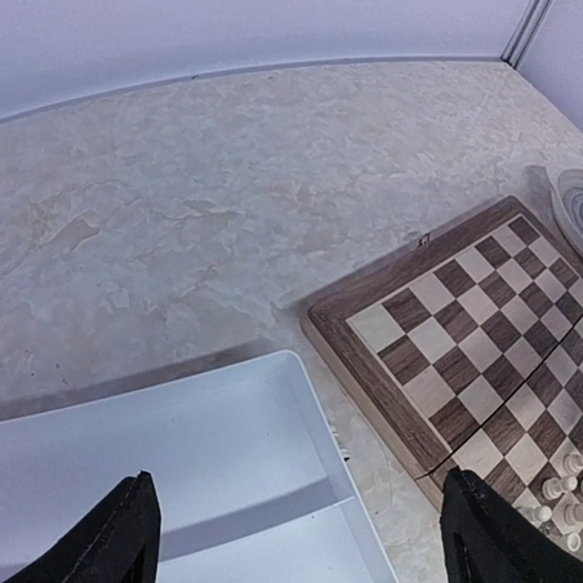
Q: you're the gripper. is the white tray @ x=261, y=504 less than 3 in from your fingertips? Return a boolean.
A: false
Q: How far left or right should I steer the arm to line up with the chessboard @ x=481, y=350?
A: right: 147 mm
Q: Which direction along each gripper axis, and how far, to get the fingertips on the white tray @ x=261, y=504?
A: left: 21 mm, then down: 160 mm, then forward: 110 mm
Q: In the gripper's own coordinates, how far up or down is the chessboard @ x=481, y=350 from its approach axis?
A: down: 112 mm
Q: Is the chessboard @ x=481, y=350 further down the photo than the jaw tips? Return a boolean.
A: false
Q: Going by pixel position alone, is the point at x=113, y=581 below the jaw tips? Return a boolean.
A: true
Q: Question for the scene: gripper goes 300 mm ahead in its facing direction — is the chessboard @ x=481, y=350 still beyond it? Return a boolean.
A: false
